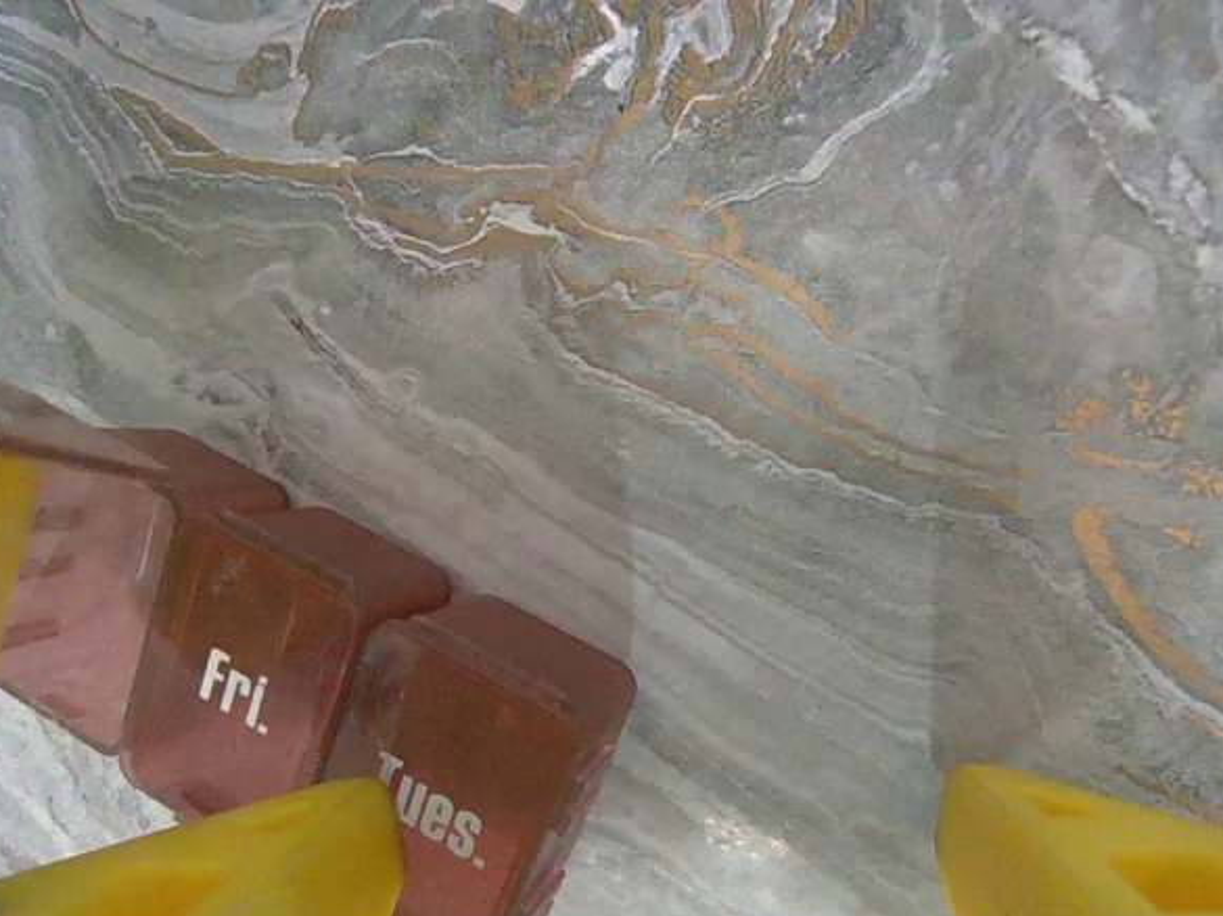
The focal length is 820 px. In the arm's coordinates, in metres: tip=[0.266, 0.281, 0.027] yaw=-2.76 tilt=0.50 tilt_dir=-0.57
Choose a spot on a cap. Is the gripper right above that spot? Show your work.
Cap: pixel (113, 490)
Spot straight below the gripper: (696, 771)
Gap right in the image ≈ -0.064 m
Gap up in the image ≈ 0.039 m
Image right, in the arm's axes = (cos(yaw), sin(yaw)) = (cos(-2.76), sin(-2.76)) = (-0.928, -0.372)
Image up, in the arm's axes = (-sin(yaw), cos(yaw)) = (0.372, -0.928)
Move = gap right × image right + gap up × image up = -0.064 × (-0.928, -0.372) + 0.039 × (0.372, -0.928) = (0.074, -0.012) m
Goal = tip + move = (0.266, 0.281) + (0.074, -0.012) = (0.340, 0.269) m
Length of the move = √(0.074² + (-0.012)²) = 0.075 m
Lined up (within 0.02 m)? 0.075 ≥ 0.02, so no
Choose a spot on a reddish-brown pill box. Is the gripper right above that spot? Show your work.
Reddish-brown pill box: pixel (483, 712)
Spot straight below the gripper: (696, 771)
Gap right in the image ≈ -0.019 m
Gap up in the image ≈ 0.013 m
Image right, in the arm's axes = (cos(yaw), sin(yaw)) = (cos(-2.76), sin(-2.76)) = (-0.928, -0.372)
Image up, in the arm's axes = (-sin(yaw), cos(yaw)) = (0.372, -0.928)
Move = gap right × image right + gap up × image up = -0.019 × (-0.928, -0.372) + 0.013 × (0.372, -0.928) = (0.022, -0.005) m
Goal = tip + move = (0.266, 0.281) + (0.022, -0.005) = (0.288, 0.276) m
Length of the move = √(0.022² + (-0.005)²) = 0.023 m
Lined up (within 0.02 m)? 0.023 ≥ 0.02, so no
